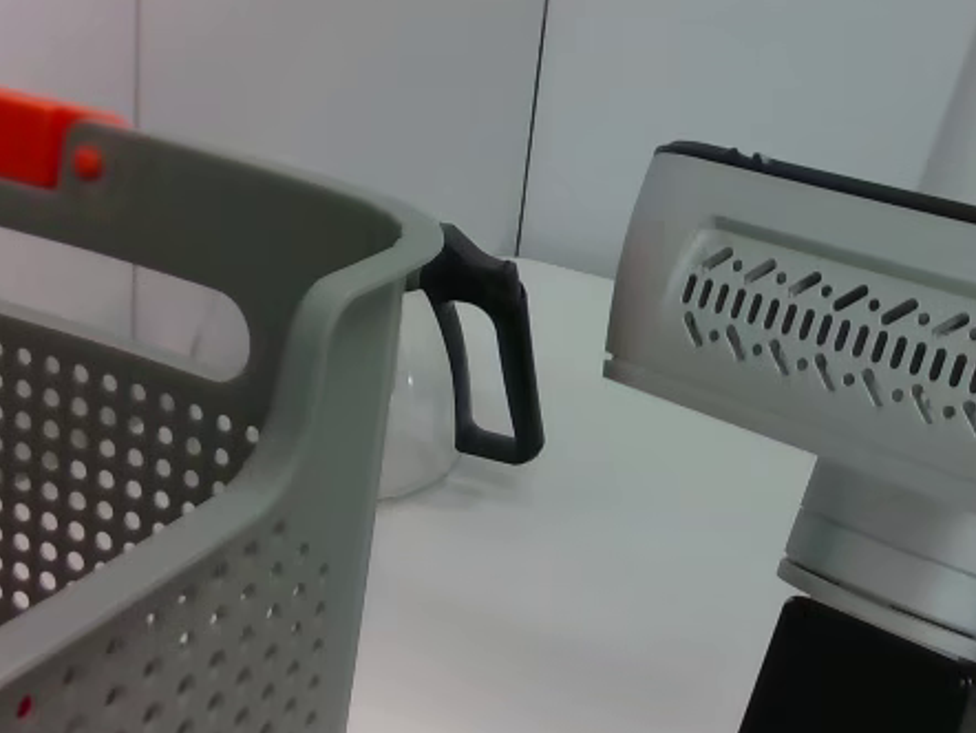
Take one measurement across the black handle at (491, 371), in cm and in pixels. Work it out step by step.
Actual size ≈ 11.2 cm
Edges: (453, 225), (515, 462)
Size in the image = sqrt((515 - 453)^2 + (462 - 225)^2) = 245 px
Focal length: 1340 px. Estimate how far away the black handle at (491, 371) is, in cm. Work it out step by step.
Distance = focal length * actual size / size in the image = 1340 * 11.2 / 245 = 61.3 cm
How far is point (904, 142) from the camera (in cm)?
90.6
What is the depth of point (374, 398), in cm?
31.4
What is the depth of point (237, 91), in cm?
65.1
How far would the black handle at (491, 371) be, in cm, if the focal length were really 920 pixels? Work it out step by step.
Distance = focal length * actual size / size in the image = 920 * 11.2 / 245 = 42.1 cm
